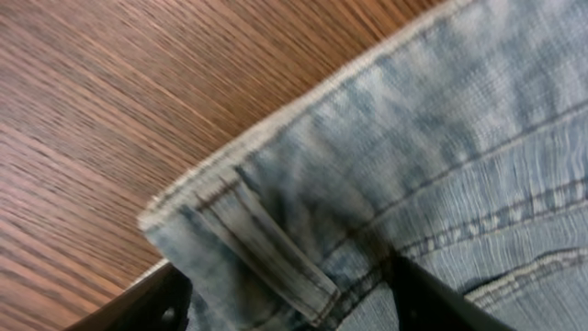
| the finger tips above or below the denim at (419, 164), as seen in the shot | below |
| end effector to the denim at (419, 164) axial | 0.006 m |
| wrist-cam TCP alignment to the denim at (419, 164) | right by 0.036 m and up by 0.035 m |
